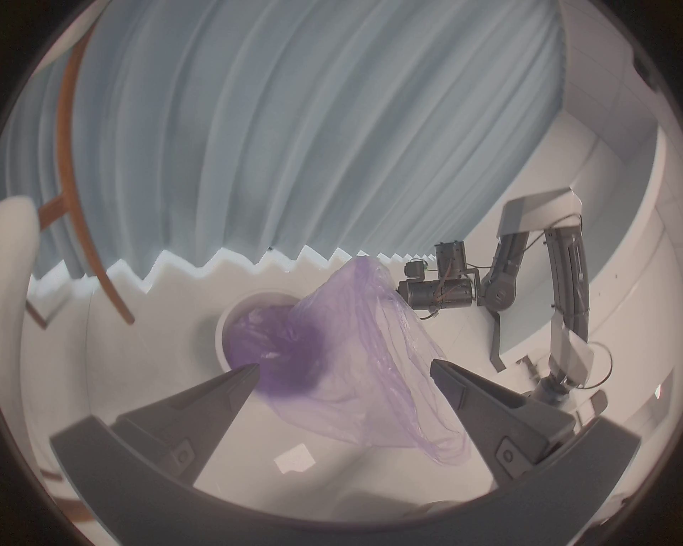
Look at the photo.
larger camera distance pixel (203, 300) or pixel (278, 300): pixel (203, 300)
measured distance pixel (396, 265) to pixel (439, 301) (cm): 107
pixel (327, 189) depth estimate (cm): 58
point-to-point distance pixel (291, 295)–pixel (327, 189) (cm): 39
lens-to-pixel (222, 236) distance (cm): 59
